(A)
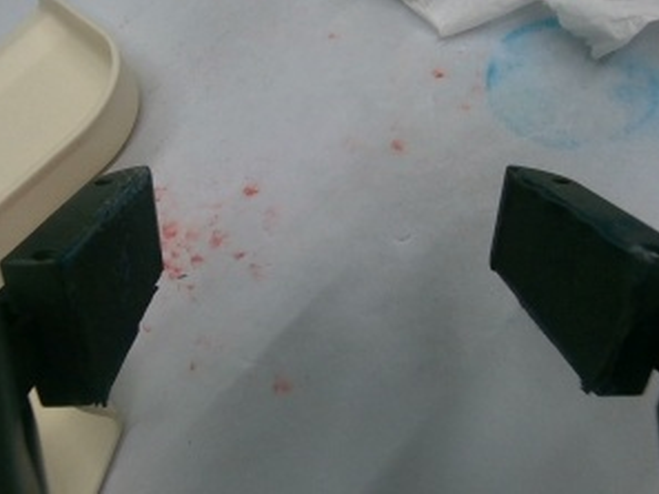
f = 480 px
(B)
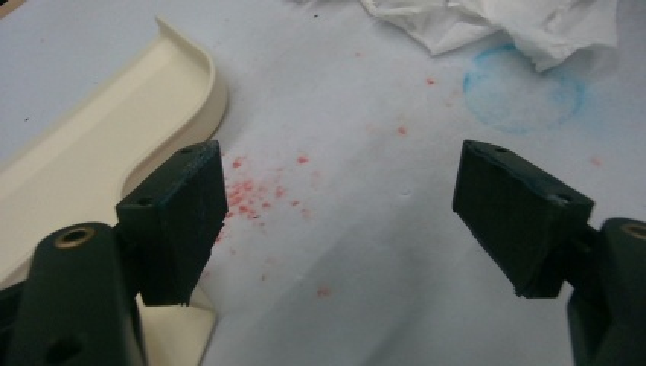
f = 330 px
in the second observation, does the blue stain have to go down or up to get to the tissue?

up

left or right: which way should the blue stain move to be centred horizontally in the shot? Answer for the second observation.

left

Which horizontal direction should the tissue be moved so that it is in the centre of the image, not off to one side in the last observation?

left

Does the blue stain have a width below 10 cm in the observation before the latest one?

yes

